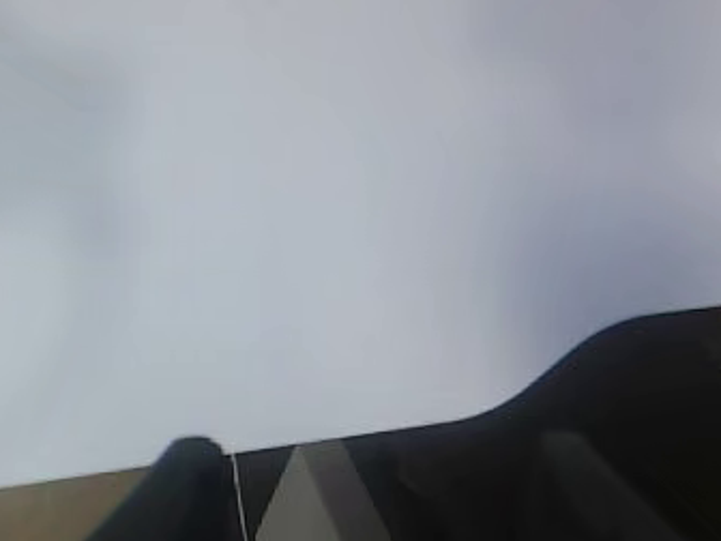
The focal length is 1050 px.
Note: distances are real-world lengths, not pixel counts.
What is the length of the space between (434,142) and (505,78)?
29mm

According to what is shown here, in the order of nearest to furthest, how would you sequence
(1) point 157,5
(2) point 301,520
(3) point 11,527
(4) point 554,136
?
(1) point 157,5 → (4) point 554,136 → (2) point 301,520 → (3) point 11,527

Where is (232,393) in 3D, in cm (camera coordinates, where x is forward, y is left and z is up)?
(31.1, 3.7, -3.6)

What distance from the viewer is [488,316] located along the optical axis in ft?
1.057

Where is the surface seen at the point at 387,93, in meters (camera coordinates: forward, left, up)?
(0.308, -0.008, 0.052)

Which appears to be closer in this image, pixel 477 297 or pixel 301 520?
pixel 477 297

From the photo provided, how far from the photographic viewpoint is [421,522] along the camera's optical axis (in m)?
0.736

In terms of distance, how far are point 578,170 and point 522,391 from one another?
7.0 centimetres

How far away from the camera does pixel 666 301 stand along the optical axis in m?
0.332

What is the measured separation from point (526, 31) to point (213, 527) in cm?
23.5

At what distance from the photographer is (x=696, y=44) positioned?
323mm

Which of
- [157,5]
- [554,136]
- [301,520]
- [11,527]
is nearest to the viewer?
[157,5]

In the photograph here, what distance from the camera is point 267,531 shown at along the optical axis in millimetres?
973

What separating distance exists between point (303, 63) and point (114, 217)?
0.070 m

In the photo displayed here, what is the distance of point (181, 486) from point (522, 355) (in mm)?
232

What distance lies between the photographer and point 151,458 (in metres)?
0.307

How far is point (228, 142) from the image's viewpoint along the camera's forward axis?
11.87 inches

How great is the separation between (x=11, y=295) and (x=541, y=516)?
0.220 m

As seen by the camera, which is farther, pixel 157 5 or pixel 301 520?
pixel 301 520

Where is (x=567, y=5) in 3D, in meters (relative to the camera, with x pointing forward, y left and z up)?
(0.314, -0.062, 0.079)

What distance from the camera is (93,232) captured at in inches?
11.72

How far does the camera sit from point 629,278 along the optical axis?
32.9 cm

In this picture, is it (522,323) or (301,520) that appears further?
(301,520)
